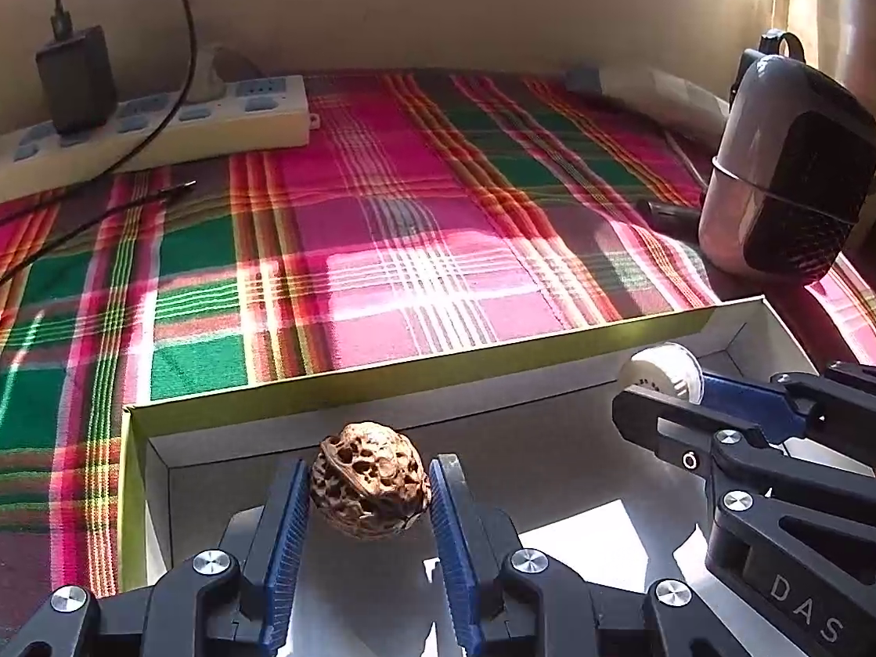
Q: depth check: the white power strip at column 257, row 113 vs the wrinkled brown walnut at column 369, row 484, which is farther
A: The white power strip.
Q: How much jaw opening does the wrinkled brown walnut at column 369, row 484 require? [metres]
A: Approx. 0.028 m.
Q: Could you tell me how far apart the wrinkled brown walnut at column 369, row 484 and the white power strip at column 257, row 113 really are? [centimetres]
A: Approx. 23.9 cm.
